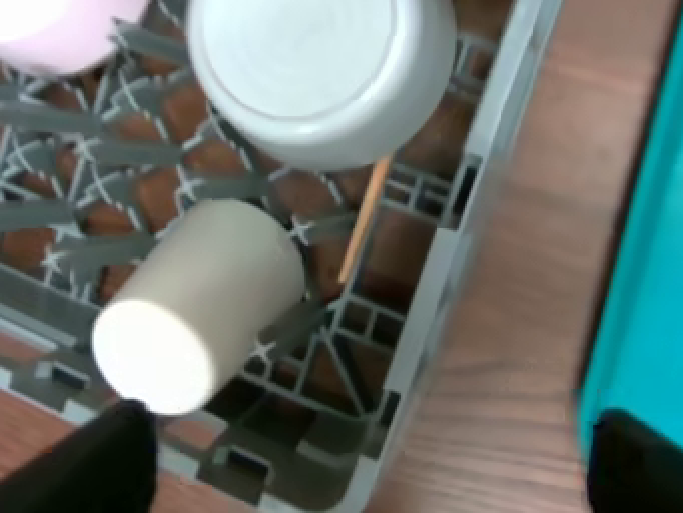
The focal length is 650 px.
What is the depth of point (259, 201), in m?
0.358
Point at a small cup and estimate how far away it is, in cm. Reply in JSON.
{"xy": [197, 315], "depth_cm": 26.2}
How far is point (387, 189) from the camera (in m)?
0.340
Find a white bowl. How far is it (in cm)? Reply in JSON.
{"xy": [319, 35], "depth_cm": 25.5}
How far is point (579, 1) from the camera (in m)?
0.327
